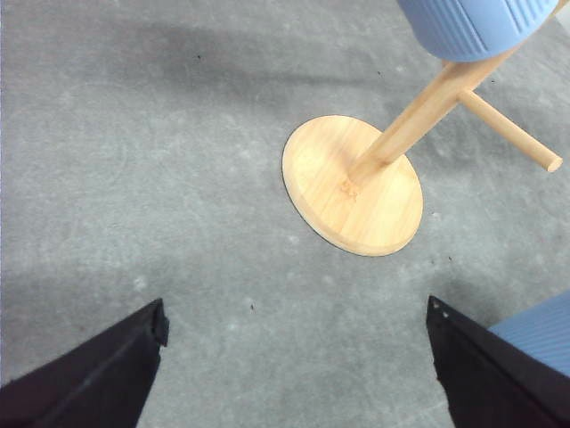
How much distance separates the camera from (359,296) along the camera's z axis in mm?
342

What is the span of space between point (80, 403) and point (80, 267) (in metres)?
0.205

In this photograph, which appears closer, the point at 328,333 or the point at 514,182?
the point at 328,333

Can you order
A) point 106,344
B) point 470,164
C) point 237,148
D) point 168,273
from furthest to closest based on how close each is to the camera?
point 470,164 → point 237,148 → point 168,273 → point 106,344

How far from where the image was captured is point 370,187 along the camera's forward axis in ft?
1.266

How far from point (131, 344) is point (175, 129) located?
26.9cm

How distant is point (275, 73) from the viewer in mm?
425

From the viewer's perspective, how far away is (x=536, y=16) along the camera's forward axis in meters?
0.208

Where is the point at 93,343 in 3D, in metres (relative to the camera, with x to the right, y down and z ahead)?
(-0.049, 0.031, 0.098)

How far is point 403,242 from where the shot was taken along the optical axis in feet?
1.240

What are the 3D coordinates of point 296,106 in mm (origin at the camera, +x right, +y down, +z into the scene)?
(0, -110, 416)

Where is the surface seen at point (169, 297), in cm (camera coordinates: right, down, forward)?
(-8.7, 5.8, 27.9)

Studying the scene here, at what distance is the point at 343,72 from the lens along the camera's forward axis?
47.4 cm

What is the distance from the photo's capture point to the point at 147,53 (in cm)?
36.7

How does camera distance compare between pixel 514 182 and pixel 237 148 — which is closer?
pixel 237 148

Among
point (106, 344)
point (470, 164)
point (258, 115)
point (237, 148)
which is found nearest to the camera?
point (106, 344)

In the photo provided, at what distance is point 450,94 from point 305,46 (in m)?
0.238

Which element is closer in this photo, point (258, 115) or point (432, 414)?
point (432, 414)

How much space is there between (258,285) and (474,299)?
0.221 metres

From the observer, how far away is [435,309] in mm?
121

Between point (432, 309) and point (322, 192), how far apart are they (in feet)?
0.801

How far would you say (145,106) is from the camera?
340 millimetres

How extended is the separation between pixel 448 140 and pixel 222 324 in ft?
1.183
